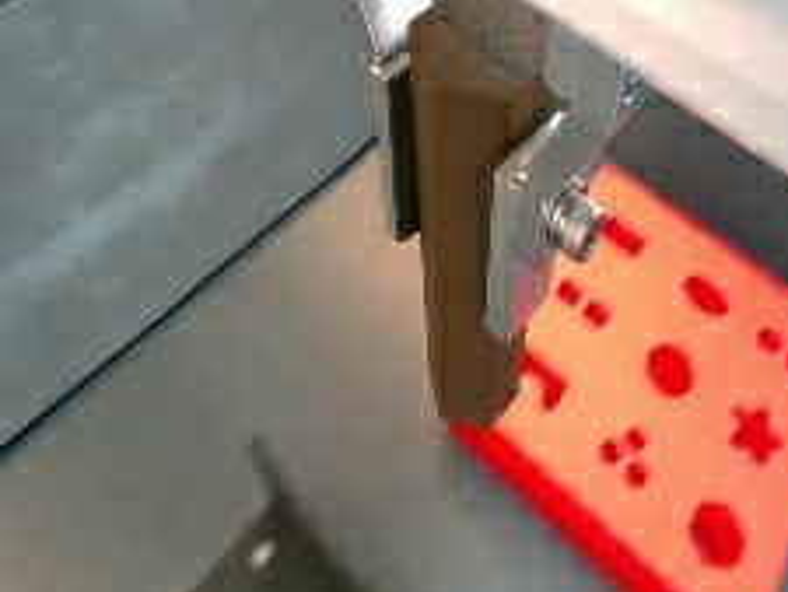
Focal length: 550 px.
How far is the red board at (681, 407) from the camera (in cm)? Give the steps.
Actual size ≈ 23.7 cm
Edge pixels: (583, 547), (772, 278)
Size in the image = √((772 − 583)² + (547 − 278)²) = 329 px
Depth = focal length × actual size / size in the image = 550 × 23.7 / 329 = 39.6 cm
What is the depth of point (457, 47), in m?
0.12
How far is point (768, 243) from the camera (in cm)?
49.3
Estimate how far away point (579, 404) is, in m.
0.39
